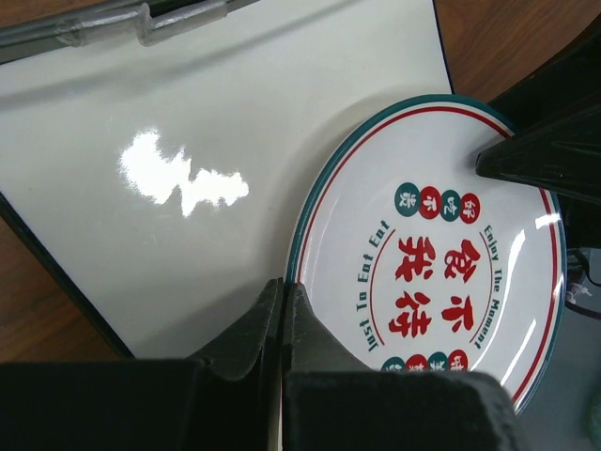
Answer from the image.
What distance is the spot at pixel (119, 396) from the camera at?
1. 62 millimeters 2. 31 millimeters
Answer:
2
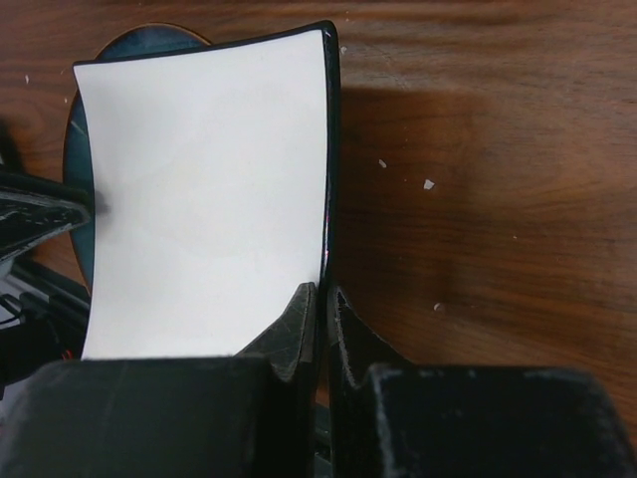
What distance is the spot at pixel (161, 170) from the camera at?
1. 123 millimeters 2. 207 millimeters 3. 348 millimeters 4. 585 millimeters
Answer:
2
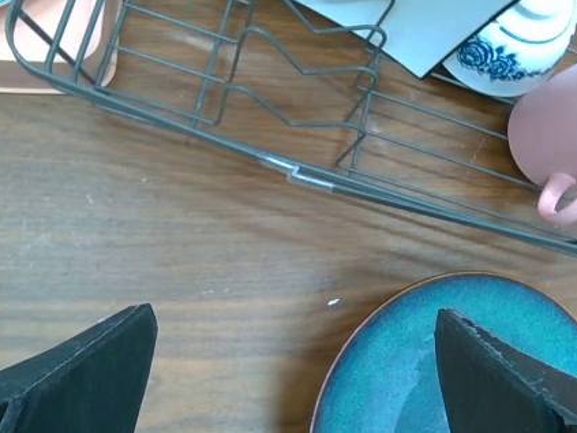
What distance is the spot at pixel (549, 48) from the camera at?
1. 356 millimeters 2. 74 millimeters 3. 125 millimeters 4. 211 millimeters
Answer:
1
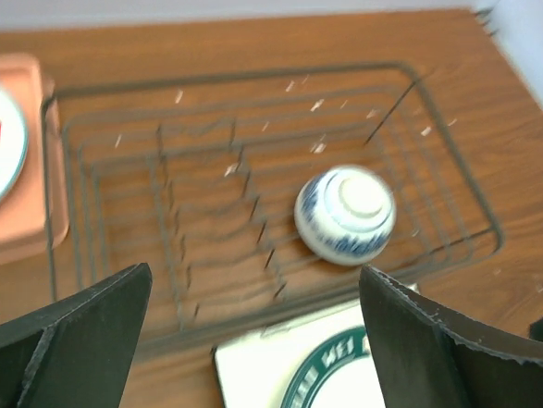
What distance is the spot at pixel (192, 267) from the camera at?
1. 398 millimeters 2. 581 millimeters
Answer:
1
